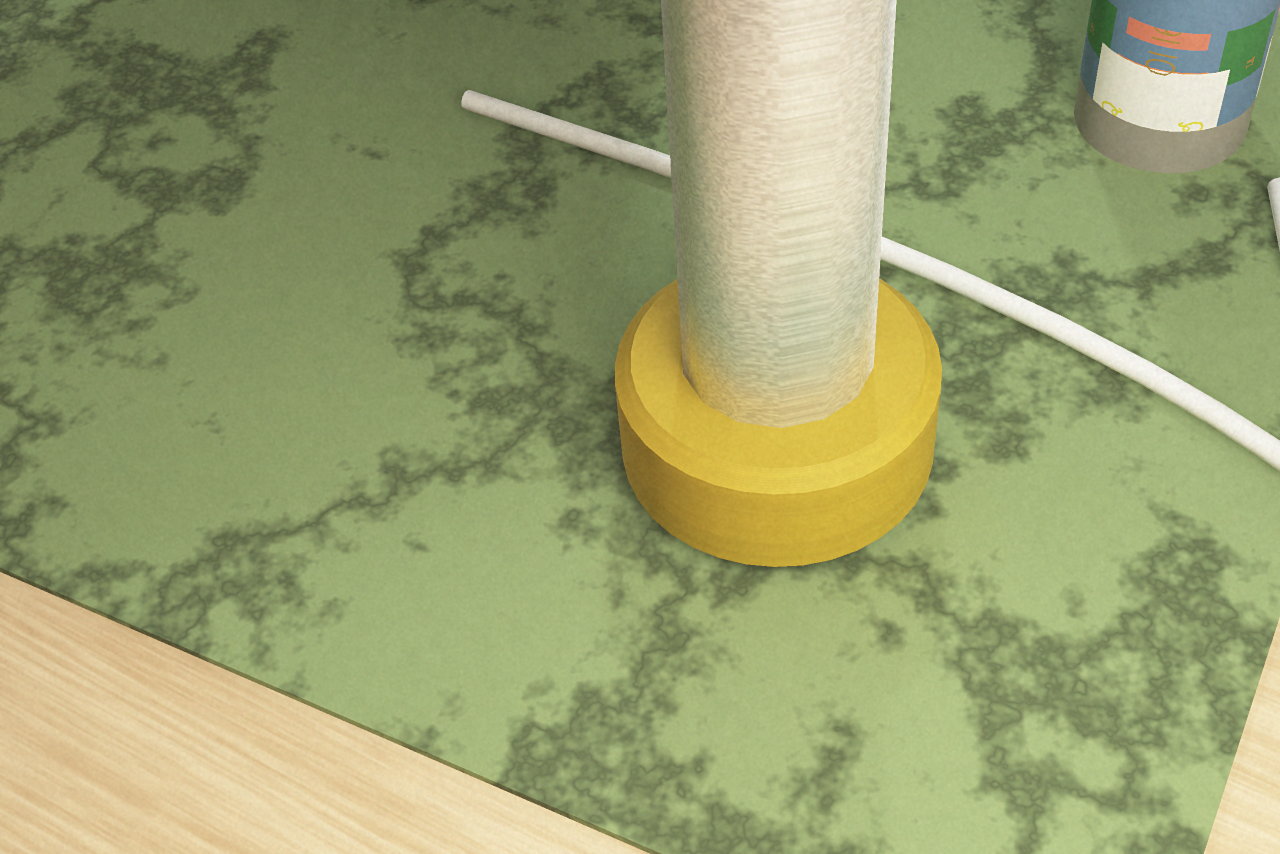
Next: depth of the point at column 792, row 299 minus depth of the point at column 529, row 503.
Approx. -6.5 cm.

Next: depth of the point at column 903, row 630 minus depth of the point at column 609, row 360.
Approx. -5.9 cm.

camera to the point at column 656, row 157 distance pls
Approx. 49.7 cm.

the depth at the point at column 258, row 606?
Approx. 41.0 cm.

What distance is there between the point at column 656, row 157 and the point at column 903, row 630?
Approx. 16.8 cm.

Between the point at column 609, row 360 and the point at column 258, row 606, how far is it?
Approx. 11.0 cm.

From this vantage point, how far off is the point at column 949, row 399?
Approx. 43.9 cm.

